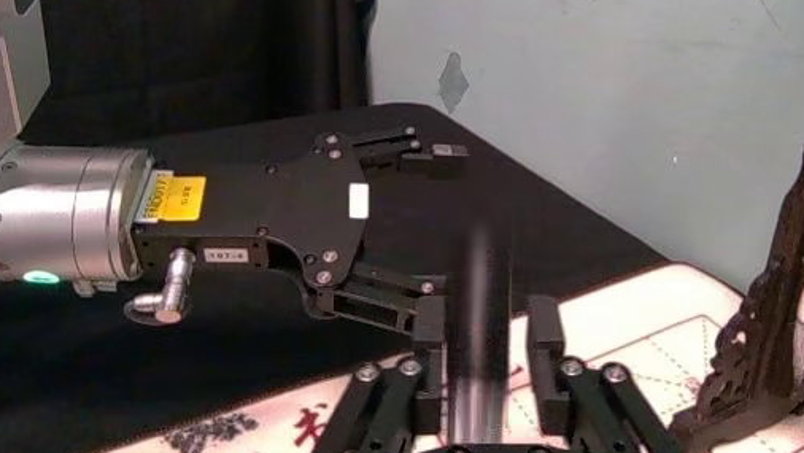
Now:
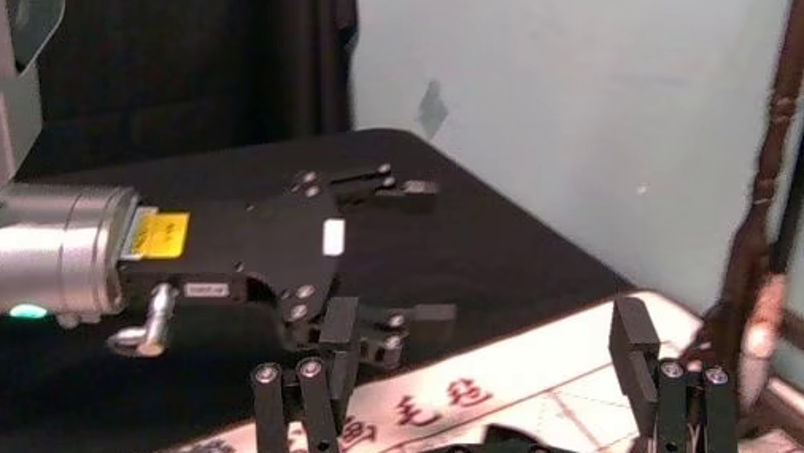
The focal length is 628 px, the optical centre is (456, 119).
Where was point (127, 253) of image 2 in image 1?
[143, 216]
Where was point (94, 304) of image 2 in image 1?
[110, 270]
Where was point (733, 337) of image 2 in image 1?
[783, 306]
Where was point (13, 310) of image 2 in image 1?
[26, 276]
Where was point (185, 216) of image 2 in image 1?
[202, 180]
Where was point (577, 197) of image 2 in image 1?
[605, 169]
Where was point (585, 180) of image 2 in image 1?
[614, 150]
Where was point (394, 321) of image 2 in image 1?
[424, 288]
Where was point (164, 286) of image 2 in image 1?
[181, 251]
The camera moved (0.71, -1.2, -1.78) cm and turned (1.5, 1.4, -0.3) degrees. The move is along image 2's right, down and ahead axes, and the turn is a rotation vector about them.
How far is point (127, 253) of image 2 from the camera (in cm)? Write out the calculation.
Same point in image 1: (143, 216)
Lens distortion: small
Corrected for the turn = (143, 216) rotated by (-1.5, -1.4, 0.3) degrees = (122, 233)
Disparity in y = 233 − 253 = -20 px
Pixels from centre = 233 − 119 = 114 px
Depth = (focal length × move down − pixels from centre × move ahead) / disparity = (628 × (-1.2) − 114 × (-1.78)) / (-20) = (-753.6 − (-202.92)) / (-20) = -550.68 / (-20) = 27.5 cm
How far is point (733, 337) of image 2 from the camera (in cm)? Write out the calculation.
Same point in image 1: (783, 306)
Lens distortion: small
Corrected for the turn = (783, 306) rotated by (-1.5, -1.4, 0.3) degrees = (765, 323)
Disparity in x = 765 − 733 = 32 px
Pixels from centre = 765 − 456 = 309 px
Depth = (focal length × move right − pixels from centre × move ahead) / disparity = (628 × 0.71 − 309 × (-1.78)) / 32 = (445.88 − (-550.02)) / 32 = 995.9 / 32 = 31.1 cm
